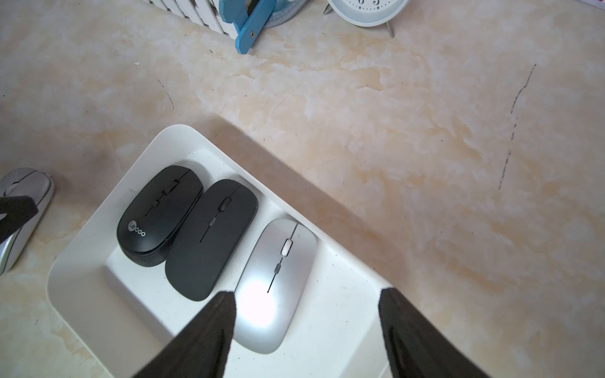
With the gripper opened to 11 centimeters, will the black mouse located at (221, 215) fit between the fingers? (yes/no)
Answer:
Yes.
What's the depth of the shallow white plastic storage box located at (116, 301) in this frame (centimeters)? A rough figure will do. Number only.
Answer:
22
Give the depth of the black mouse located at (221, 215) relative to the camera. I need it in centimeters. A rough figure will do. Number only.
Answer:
20
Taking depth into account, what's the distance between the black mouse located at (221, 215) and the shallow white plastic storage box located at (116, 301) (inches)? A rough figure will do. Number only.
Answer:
6
